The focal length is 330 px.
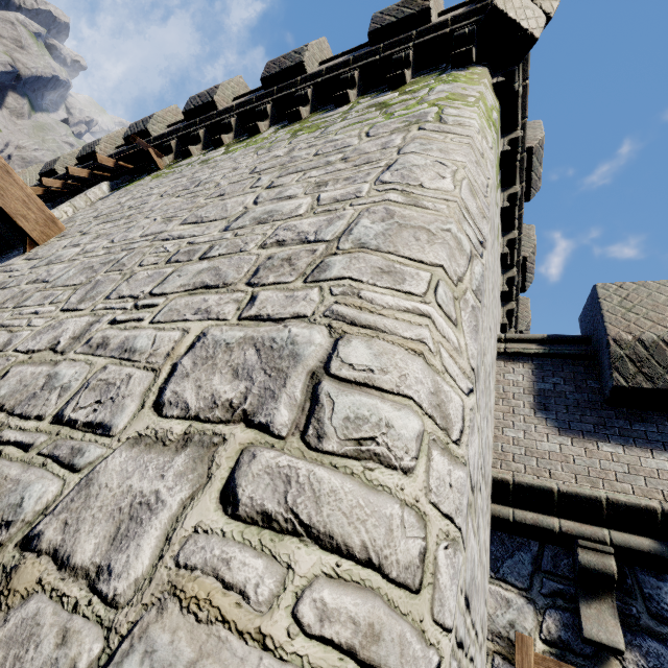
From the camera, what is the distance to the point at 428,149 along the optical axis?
9.73 feet

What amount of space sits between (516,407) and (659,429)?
1528 mm

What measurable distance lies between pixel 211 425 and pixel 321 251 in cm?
125

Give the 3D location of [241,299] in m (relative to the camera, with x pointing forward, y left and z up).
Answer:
(1.99, 0.55, 0.21)

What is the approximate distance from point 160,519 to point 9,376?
203cm

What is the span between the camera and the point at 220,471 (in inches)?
45.3

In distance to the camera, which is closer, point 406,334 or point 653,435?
point 406,334

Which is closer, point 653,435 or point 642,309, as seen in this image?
point 653,435

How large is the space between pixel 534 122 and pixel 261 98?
698cm

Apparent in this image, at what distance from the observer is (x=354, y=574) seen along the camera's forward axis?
943mm

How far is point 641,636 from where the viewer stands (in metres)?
3.24

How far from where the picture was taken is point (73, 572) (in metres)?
1.05

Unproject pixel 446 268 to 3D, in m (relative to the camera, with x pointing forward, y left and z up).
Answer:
(1.91, -0.64, 0.37)

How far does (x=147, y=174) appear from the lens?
789 centimetres

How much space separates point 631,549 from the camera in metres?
3.40

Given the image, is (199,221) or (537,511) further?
(537,511)

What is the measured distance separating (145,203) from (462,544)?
6.06 metres

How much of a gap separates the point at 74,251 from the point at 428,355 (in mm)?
5018

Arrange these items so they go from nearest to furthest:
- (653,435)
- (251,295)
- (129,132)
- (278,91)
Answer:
(251,295) < (653,435) < (278,91) < (129,132)

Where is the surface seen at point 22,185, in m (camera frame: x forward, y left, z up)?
(5.41, 5.05, 2.41)

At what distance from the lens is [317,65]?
28.4 feet

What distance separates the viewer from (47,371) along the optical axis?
2.14m

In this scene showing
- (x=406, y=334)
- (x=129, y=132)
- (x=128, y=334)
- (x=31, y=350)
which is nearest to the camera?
(x=406, y=334)
